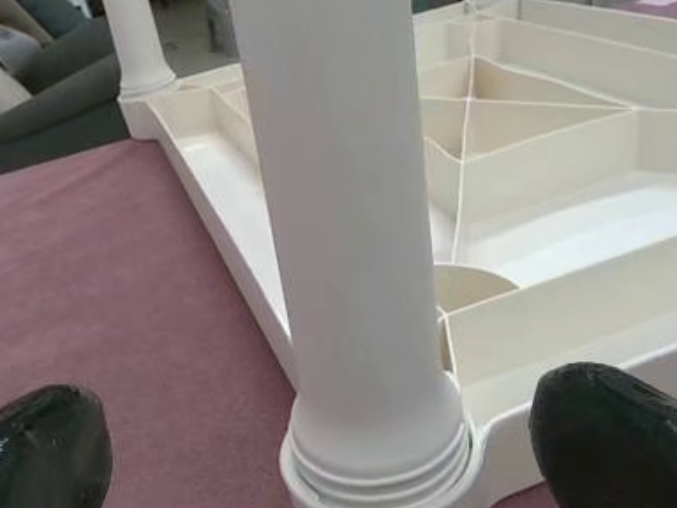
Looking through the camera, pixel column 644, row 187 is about 39.1cm away.
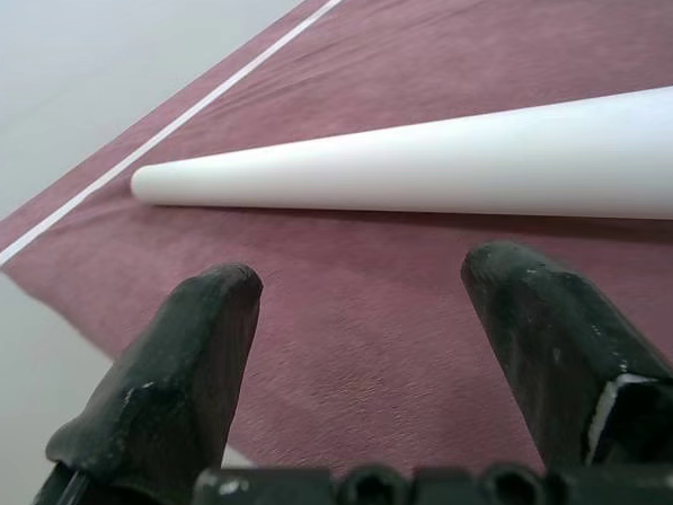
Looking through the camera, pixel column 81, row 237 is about 33.5cm away.
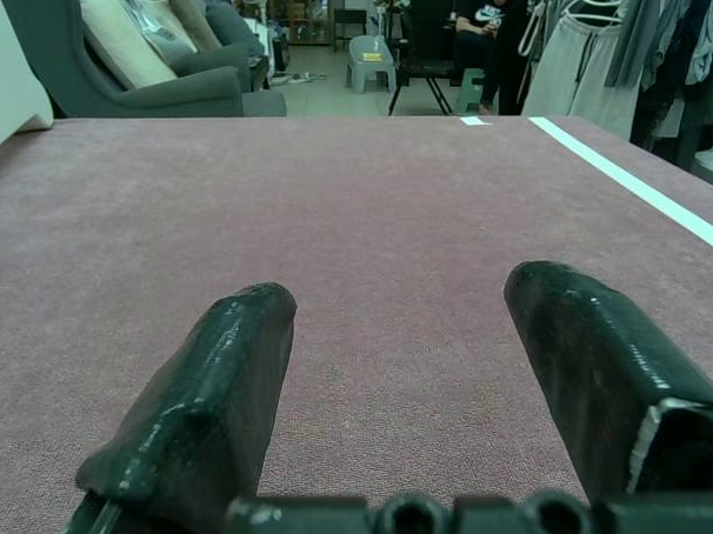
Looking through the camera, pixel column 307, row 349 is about 24.5cm away.
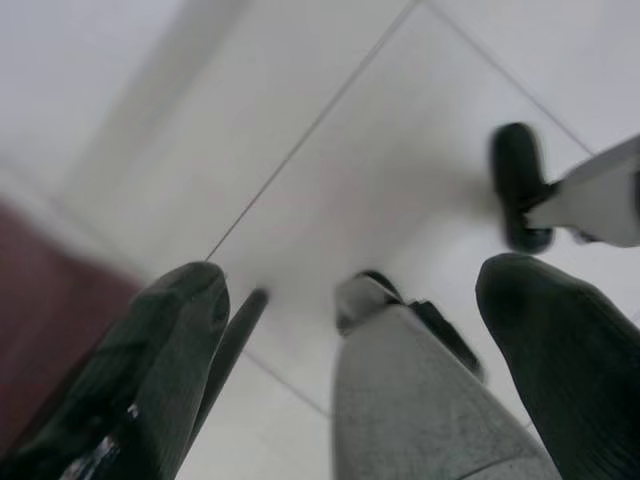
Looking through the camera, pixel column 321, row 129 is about 55.2cm away.
